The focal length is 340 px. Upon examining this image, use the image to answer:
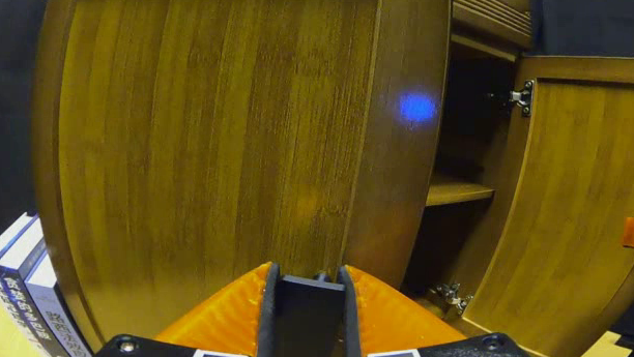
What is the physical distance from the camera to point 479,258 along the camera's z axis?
0.463 meters

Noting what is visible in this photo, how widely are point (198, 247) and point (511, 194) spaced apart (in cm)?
40.6

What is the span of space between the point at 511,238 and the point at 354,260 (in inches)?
13.90

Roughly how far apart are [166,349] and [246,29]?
14.5 centimetres

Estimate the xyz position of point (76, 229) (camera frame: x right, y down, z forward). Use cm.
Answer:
(-17.2, 5.3, 19.5)

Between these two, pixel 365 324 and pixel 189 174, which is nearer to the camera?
pixel 365 324

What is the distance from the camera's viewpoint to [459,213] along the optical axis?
50.4 centimetres

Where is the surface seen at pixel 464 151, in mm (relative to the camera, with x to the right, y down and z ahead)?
(231, -39, 483)

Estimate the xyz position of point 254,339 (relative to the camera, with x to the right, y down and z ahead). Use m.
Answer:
(-0.018, 0.058, 0.091)

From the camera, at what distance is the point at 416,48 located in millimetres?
130

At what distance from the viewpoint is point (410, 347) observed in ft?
0.281

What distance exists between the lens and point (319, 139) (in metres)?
0.148

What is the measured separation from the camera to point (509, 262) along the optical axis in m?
0.409

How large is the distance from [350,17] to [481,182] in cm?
41.1

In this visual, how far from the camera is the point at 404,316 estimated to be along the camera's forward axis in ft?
0.344

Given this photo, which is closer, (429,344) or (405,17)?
(429,344)

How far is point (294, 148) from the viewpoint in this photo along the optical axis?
15.0cm

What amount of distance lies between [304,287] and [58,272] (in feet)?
0.798

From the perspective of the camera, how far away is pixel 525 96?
360 millimetres

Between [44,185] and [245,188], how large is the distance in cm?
17.4

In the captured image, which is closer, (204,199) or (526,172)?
(204,199)

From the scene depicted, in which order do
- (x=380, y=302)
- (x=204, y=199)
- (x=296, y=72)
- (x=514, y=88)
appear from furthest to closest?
(x=514, y=88)
(x=204, y=199)
(x=296, y=72)
(x=380, y=302)

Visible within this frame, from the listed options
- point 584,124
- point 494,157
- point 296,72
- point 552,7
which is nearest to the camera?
point 296,72
